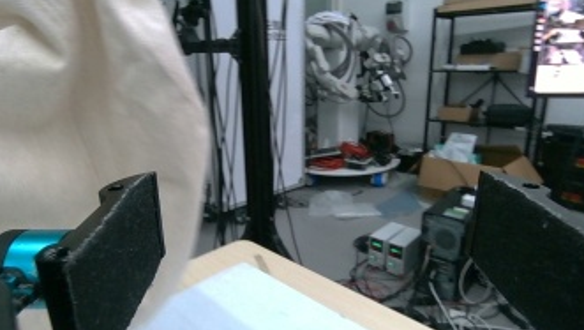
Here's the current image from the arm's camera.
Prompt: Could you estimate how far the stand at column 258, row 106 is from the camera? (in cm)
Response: 137.4 cm or so.

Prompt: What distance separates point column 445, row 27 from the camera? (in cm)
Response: 323.3 cm.

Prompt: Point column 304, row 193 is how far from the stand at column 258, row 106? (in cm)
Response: Estimated: 163.4 cm.

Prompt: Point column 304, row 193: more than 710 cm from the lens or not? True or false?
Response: False

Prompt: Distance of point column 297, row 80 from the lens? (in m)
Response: I'd estimate 2.558 m.

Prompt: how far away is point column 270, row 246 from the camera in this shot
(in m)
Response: I'd say 1.480 m.

